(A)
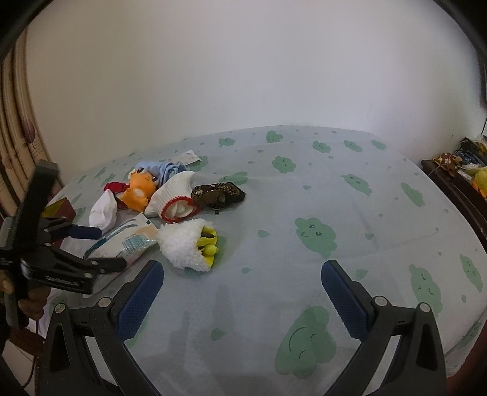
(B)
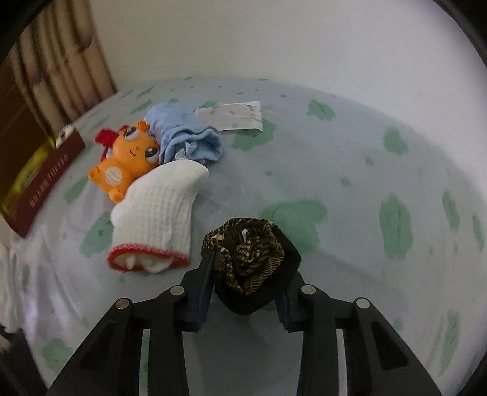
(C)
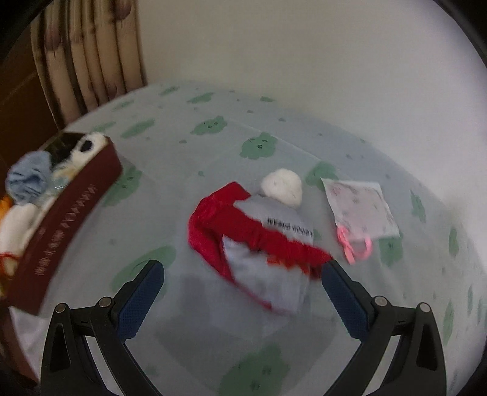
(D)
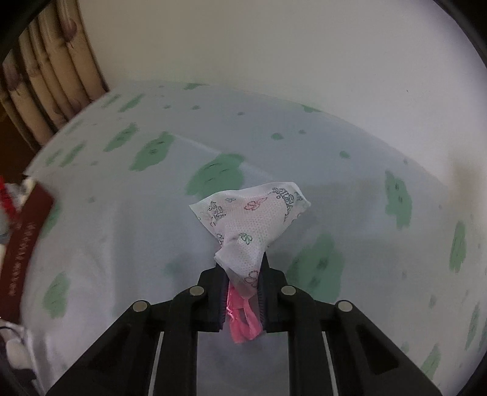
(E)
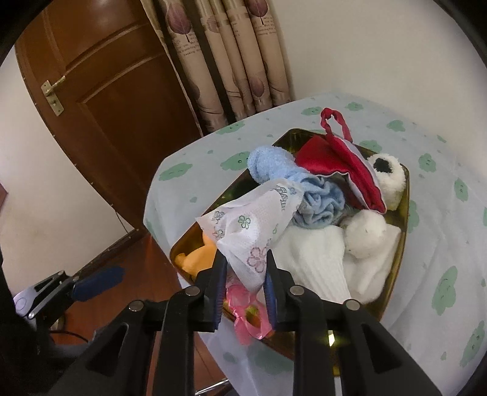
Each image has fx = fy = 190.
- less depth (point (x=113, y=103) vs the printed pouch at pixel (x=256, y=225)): The printed pouch at pixel (x=256, y=225)
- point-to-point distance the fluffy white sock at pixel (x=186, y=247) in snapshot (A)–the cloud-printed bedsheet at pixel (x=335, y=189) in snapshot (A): 22.8 cm
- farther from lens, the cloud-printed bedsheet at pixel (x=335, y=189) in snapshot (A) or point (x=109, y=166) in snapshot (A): Point (x=109, y=166) in snapshot (A)
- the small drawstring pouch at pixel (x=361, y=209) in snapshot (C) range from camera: 17.6 cm
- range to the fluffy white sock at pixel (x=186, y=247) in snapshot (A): 15.9 cm
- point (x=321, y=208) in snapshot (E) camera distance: 13.8 cm
